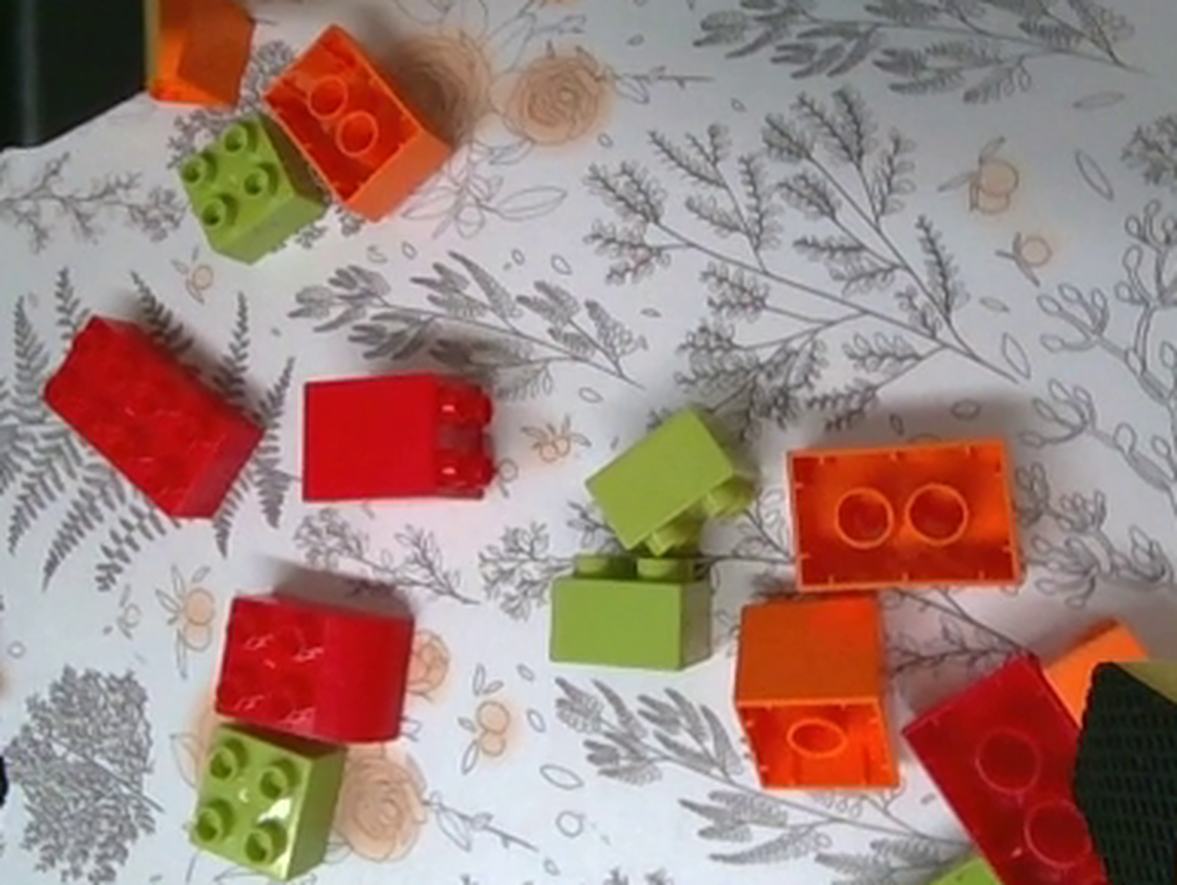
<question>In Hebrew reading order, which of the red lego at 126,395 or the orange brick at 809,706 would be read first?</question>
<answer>the orange brick</answer>
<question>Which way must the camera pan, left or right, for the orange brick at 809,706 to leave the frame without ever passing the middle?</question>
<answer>left</answer>
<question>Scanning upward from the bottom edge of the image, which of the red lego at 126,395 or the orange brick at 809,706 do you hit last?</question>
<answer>the red lego</answer>
